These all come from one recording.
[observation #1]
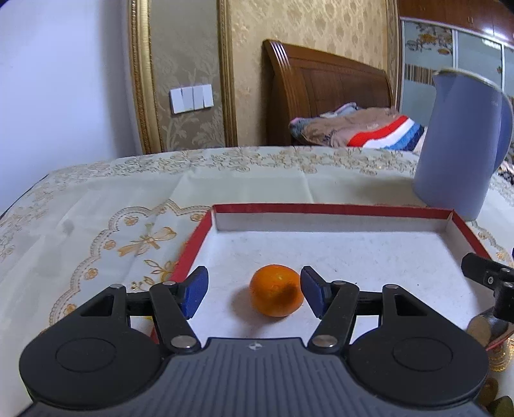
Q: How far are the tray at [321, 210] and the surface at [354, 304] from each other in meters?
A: Approx. 0.188 m
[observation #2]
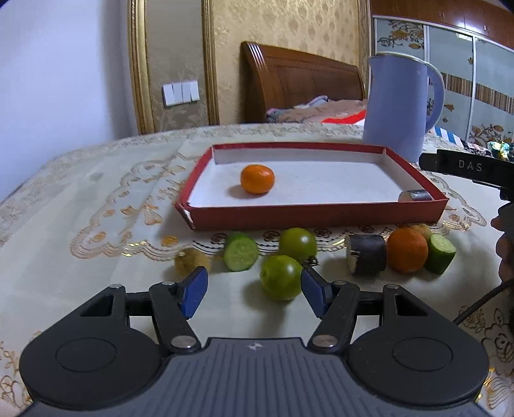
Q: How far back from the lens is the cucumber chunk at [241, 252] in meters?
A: Approx. 0.196 m
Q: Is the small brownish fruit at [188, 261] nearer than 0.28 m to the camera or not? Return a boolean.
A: True
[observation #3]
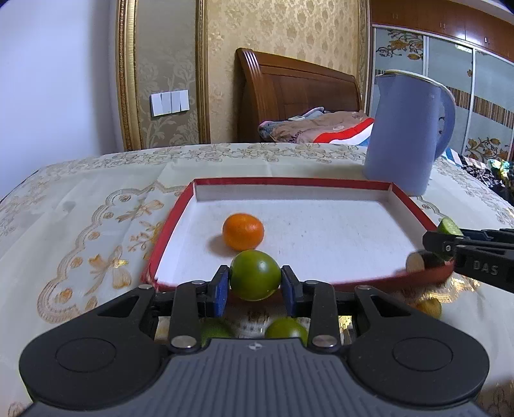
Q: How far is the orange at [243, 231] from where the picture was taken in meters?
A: Approx. 0.246 m
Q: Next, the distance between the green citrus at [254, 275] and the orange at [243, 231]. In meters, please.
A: Approx. 0.115 m
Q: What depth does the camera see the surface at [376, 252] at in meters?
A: Approx. 0.255 m
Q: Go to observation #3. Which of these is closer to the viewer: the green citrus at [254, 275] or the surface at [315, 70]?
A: The green citrus at [254, 275]
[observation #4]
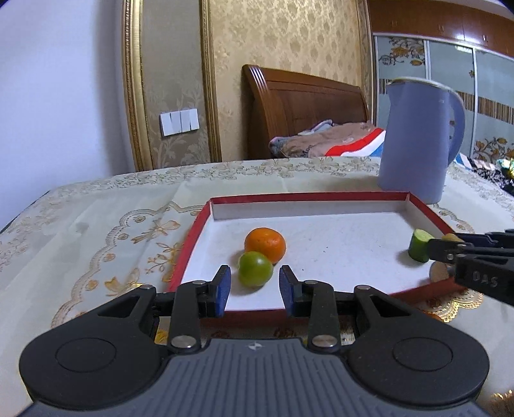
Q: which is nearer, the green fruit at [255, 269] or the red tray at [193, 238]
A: The green fruit
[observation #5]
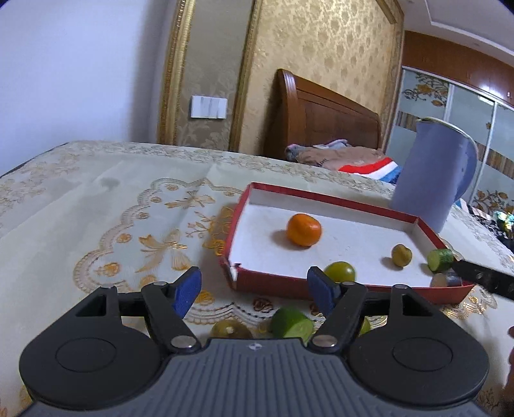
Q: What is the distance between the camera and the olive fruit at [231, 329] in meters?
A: Approx. 0.150 m
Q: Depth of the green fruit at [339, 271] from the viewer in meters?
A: Approx. 0.214 m
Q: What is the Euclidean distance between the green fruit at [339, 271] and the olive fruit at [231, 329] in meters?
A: Approx. 0.119 m
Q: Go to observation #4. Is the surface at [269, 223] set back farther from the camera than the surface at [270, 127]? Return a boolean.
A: False
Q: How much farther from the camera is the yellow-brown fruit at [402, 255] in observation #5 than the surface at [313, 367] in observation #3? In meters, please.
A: 0.219 m
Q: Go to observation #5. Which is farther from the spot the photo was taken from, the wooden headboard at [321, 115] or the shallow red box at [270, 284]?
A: The wooden headboard
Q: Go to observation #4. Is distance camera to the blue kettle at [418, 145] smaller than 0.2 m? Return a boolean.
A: False
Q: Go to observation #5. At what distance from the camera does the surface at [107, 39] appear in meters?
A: Approx. 0.552 m
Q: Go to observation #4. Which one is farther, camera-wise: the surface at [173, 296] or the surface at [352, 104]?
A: The surface at [352, 104]
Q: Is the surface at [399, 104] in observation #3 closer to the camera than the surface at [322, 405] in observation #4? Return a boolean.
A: False
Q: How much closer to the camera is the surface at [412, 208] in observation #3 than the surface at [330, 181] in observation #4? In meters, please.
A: 0.180 m
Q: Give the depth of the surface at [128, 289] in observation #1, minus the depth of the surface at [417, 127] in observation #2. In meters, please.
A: -0.200 m
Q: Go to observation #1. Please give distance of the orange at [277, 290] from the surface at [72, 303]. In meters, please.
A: Approx. 0.209 m
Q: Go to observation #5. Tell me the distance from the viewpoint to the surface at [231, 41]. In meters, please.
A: Approx. 0.826 m
